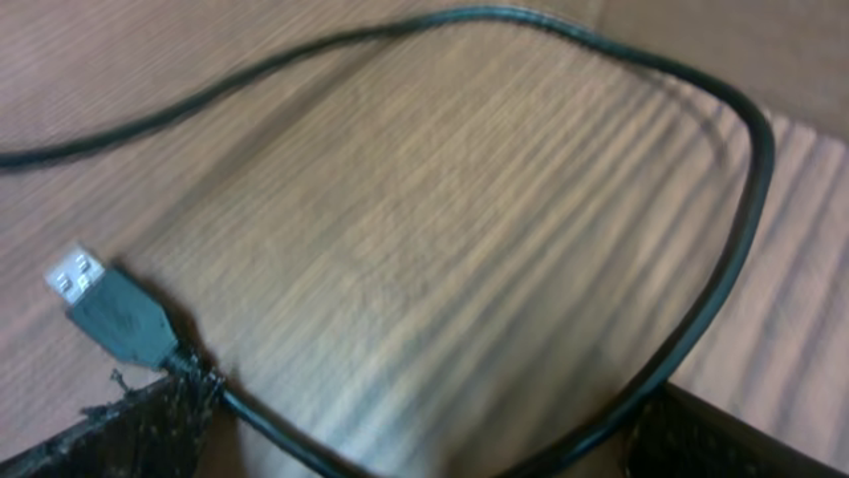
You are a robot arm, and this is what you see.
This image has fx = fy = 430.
**To aim at the metal connector near [74, 274], must I shift up or down in what my camera sees? Reply in plain English.**
Up in the wrist-cam view.

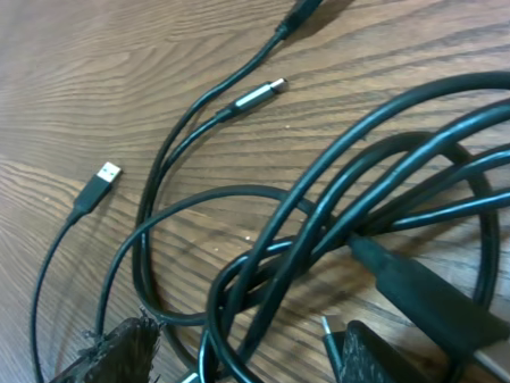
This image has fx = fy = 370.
**To aim at the plug near [460, 335], must I shift up or down in what my camera sees? Reply in plain English.**
Up in the wrist-cam view.

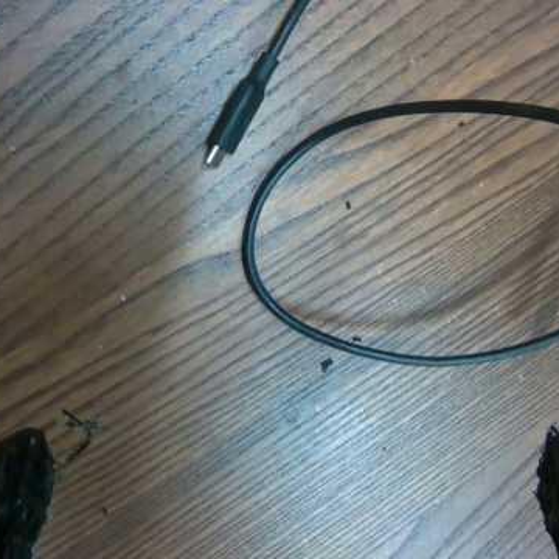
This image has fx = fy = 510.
**To aim at the small plug near [244, 101], must I shift up or down in what my camera sees? Reply in plain English.**
Up in the wrist-cam view.

